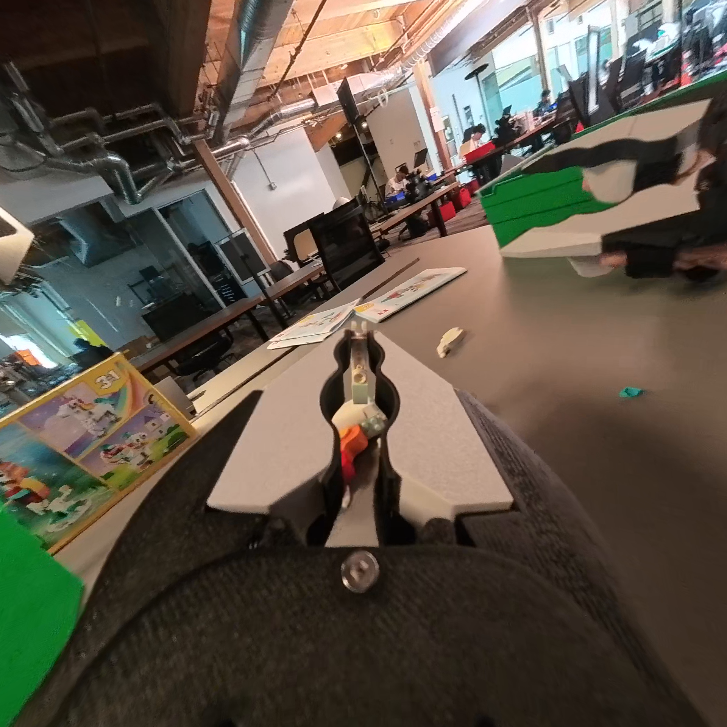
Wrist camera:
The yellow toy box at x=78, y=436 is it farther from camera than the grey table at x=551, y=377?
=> yes
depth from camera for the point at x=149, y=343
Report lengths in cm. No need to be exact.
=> 478cm
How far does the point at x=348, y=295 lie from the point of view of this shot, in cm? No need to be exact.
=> 72cm
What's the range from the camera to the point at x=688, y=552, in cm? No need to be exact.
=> 12cm
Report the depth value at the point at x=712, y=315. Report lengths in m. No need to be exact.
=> 0.20m
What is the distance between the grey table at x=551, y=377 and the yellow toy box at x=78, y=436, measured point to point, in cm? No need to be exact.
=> 47cm
